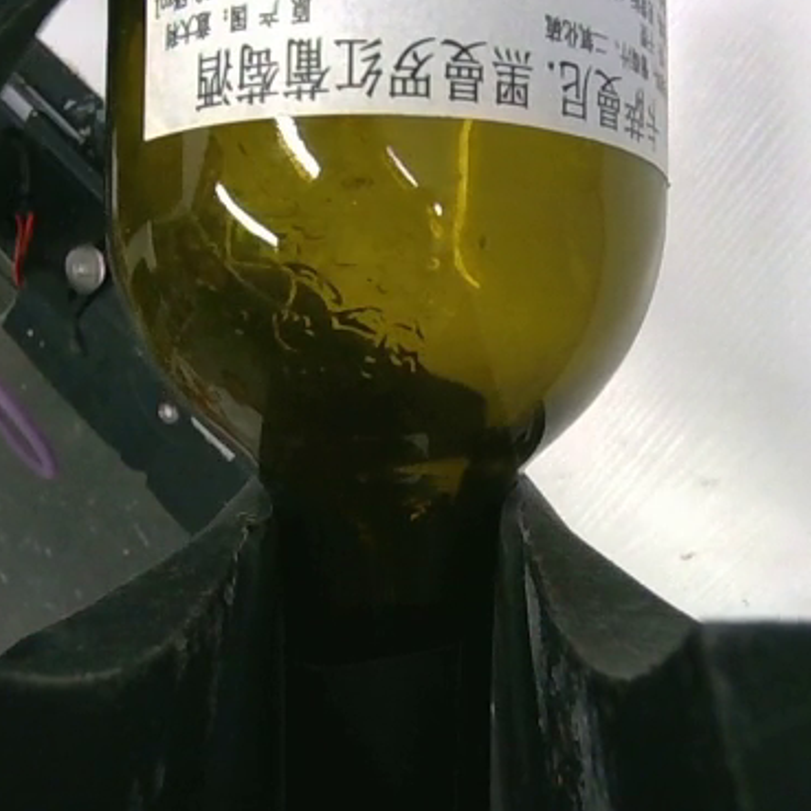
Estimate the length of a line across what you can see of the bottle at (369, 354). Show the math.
Physical span ≈ 6.2 cm
Endpoints: (152, 354), (623, 354)
Span in pixels = 623 − 152 = 471 px
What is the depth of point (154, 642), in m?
0.074
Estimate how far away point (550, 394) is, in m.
0.109
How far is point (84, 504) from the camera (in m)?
0.536
